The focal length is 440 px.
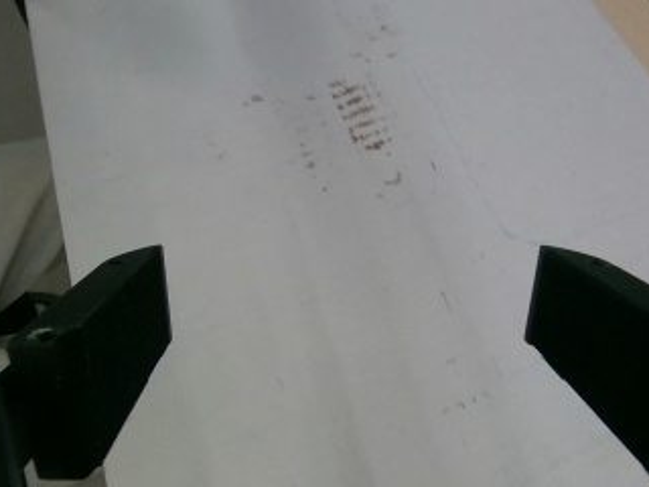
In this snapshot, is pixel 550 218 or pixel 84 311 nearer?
pixel 84 311

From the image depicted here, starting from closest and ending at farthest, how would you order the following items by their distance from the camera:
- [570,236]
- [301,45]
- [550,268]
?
[550,268]
[570,236]
[301,45]

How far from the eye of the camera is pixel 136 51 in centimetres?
36.1

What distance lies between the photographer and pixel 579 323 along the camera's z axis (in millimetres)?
85

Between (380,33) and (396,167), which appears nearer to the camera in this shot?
(396,167)

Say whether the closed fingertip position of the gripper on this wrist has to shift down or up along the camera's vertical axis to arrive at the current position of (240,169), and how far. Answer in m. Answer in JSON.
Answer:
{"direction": "up", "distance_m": 0.062}

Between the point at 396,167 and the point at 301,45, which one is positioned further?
the point at 301,45

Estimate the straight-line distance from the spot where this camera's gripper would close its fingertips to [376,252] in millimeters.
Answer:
206

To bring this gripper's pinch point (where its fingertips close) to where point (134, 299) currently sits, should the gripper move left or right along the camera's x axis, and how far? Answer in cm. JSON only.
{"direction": "left", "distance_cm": 4.0}

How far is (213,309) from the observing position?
0.955ft

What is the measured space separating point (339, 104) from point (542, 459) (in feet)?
0.945

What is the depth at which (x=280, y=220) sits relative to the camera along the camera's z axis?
1.044 feet

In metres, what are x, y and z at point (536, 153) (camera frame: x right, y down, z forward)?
(0.170, -0.073, 0.360)

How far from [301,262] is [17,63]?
1.206 meters

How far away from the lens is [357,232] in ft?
1.051

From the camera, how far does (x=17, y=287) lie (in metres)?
0.469

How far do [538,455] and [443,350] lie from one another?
84 mm

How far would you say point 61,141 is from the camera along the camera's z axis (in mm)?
326

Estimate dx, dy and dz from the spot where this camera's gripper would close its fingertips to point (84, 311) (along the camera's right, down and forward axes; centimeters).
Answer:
(-4.2, 0.4, -4.5)

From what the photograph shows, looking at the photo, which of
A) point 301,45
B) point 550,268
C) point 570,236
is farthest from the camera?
point 301,45

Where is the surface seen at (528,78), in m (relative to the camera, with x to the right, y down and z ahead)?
(0.177, -0.144, 0.388)

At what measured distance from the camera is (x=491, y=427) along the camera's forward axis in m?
0.281

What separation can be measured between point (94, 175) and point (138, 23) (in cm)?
15.0

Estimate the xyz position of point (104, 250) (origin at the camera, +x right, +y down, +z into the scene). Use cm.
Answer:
(-15.2, 0.5, 29.8)

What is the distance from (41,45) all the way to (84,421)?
0.400 meters

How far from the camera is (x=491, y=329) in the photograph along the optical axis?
11.98 inches

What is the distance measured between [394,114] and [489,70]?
10.2cm
